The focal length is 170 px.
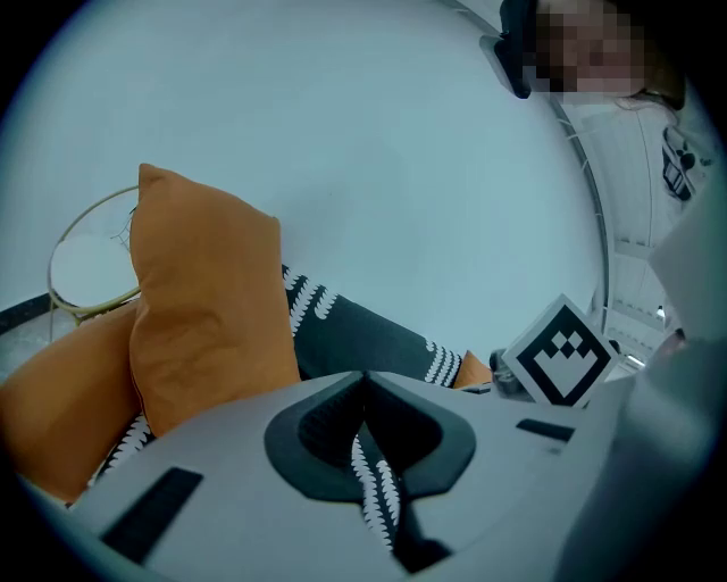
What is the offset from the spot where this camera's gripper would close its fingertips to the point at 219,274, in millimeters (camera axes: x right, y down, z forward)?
(-240, -78, 121)

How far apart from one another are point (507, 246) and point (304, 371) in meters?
1.082

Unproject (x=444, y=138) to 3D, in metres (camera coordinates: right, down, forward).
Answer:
(0.339, -0.632, 0.537)

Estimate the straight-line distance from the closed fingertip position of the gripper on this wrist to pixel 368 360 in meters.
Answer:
0.528

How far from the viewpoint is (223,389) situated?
21.1cm

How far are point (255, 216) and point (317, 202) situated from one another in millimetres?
246

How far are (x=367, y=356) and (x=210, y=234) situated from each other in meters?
0.567

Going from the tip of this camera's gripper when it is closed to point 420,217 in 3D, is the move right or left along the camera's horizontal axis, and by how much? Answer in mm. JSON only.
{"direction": "right", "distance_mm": 211}

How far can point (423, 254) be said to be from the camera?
643 mm

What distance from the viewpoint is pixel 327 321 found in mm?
546

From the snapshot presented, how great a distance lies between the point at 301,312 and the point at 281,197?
381 millimetres

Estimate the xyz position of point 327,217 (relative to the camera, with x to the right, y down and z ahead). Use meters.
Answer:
(-0.118, -0.241, 0.543)

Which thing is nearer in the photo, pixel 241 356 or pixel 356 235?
pixel 241 356

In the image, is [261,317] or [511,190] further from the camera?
[511,190]

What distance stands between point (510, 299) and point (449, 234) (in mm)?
603

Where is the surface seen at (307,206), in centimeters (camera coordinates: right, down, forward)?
(-18.4, -27.5, 51.9)

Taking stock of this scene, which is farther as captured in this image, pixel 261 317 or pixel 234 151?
pixel 234 151

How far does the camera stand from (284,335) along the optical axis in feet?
1.236

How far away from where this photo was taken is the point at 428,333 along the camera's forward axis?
73.7 centimetres

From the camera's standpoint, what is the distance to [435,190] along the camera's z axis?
59.0cm

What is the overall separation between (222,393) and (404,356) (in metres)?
0.606

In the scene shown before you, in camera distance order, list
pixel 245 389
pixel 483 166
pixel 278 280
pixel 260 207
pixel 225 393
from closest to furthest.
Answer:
pixel 225 393
pixel 245 389
pixel 278 280
pixel 260 207
pixel 483 166

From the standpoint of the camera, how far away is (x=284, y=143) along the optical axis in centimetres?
44.2

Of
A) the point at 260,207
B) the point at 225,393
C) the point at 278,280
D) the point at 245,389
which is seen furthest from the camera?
the point at 260,207

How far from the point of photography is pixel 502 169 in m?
0.616

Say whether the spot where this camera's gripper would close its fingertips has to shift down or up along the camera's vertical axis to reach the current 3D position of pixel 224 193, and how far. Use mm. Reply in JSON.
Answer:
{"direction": "up", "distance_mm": 241}

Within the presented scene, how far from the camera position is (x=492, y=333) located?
844mm
